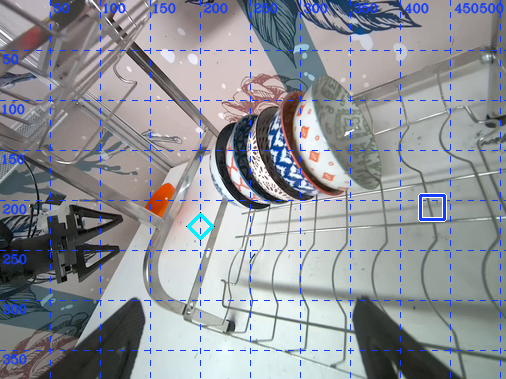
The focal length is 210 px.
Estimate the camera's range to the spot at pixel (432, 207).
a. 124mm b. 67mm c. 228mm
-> c. 228mm
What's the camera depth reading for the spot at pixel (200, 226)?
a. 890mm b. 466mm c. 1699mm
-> b. 466mm
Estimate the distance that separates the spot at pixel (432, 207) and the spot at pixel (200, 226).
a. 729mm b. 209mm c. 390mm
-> c. 390mm
